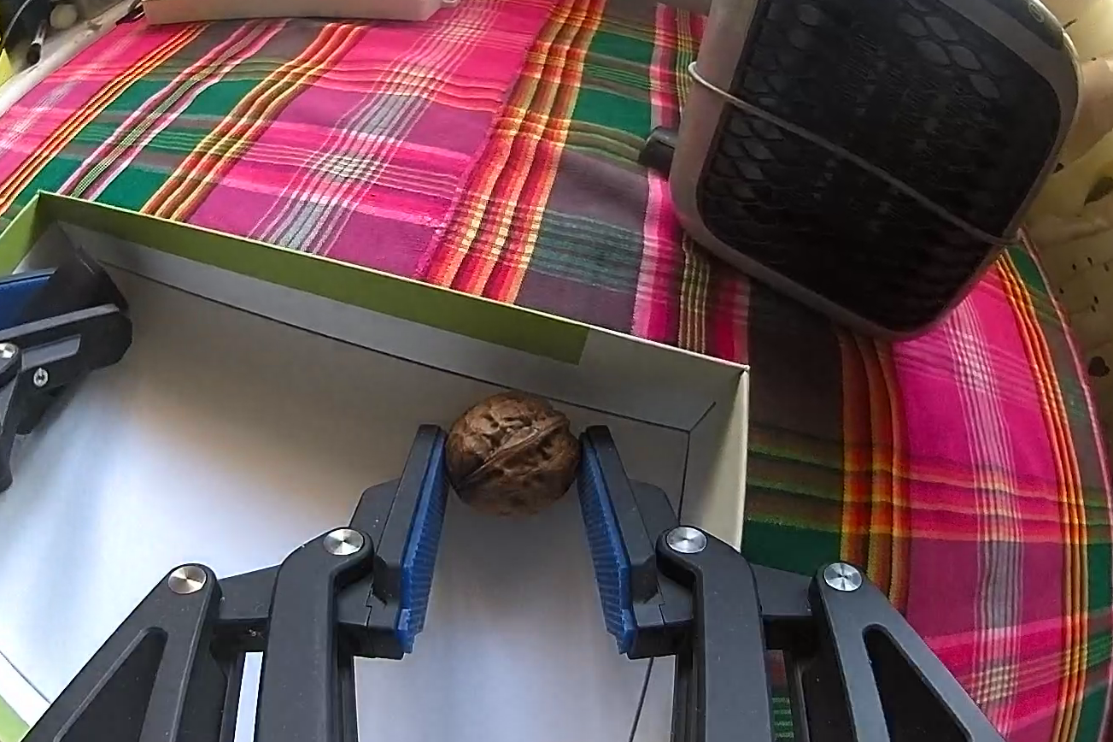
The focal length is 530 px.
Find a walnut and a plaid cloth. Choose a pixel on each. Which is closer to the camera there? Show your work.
Walnut: at (509, 451), depth ≈ 10.6 cm
Plaid cloth: at (461, 150), depth ≈ 20.4 cm
Depths: 10.6 < 20.4
Closer to the camera: walnut
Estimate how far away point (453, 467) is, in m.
0.109
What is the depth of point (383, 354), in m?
0.143
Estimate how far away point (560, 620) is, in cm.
10.6
